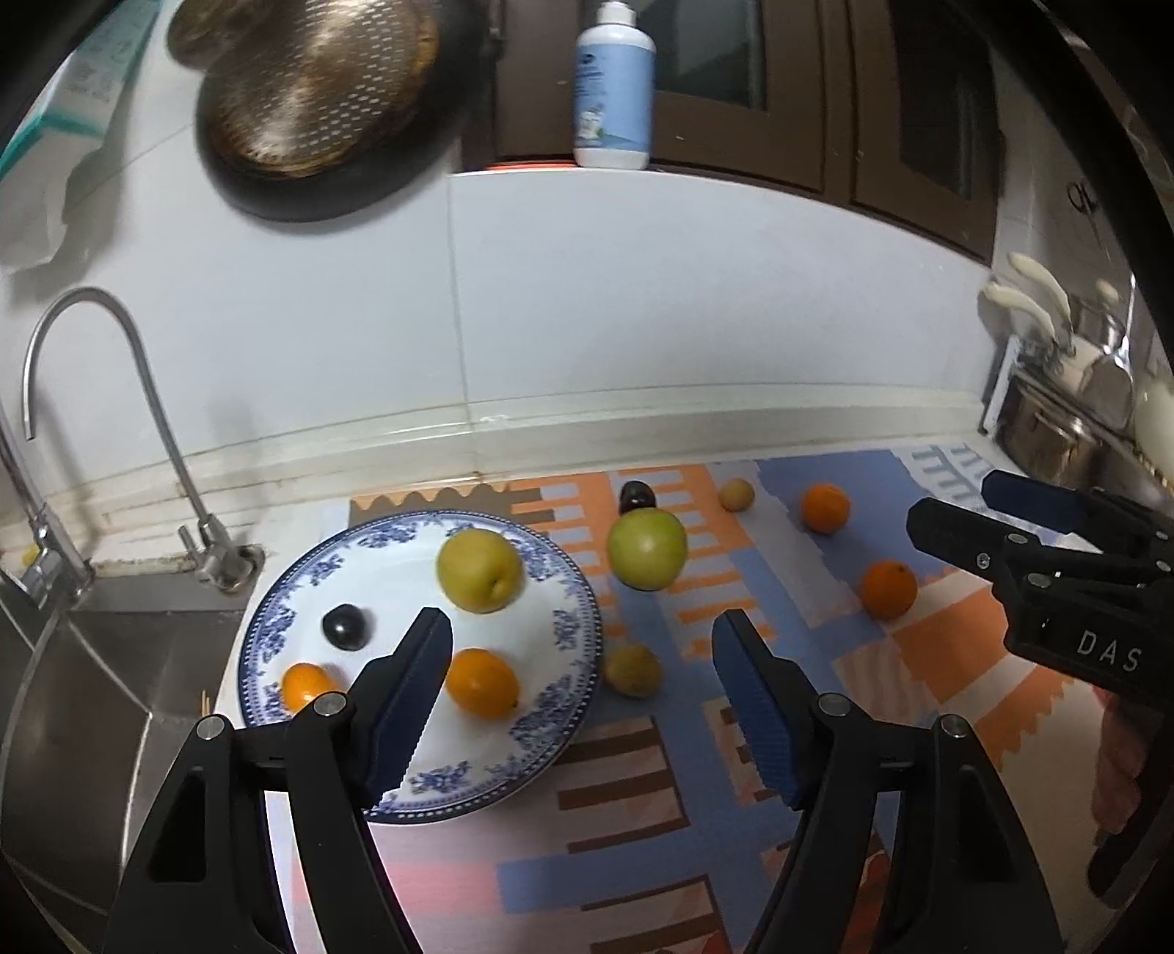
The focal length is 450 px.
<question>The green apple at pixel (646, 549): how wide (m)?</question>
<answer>It's about 0.048 m across.</answer>
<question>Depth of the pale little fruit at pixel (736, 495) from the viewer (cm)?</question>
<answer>I'd say 32.7 cm.</answer>
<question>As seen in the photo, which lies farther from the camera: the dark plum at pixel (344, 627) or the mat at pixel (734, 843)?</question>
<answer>The dark plum is farther.</answer>
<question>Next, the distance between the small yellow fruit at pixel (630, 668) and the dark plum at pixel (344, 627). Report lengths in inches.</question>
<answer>Around 6.1 in.</answer>
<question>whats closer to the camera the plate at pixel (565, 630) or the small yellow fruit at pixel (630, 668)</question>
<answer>The closer one is the small yellow fruit.</answer>
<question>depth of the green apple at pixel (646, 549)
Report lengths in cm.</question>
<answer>25.2 cm from the camera.</answer>
